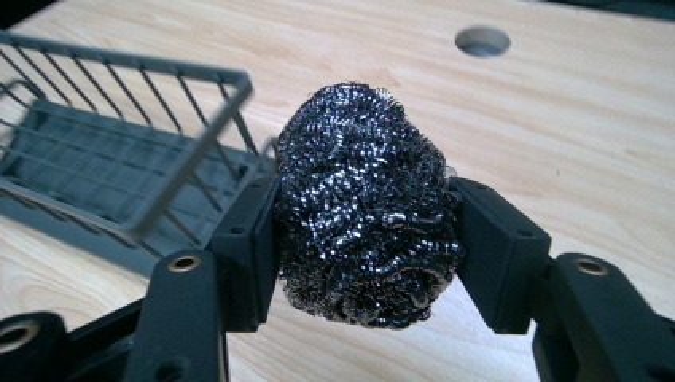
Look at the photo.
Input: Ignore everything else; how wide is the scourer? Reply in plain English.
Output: Maybe 48 millimeters.
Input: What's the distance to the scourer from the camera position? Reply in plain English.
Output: Somewhere near 76 millimeters.
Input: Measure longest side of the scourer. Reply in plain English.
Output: Maybe 67 millimeters.
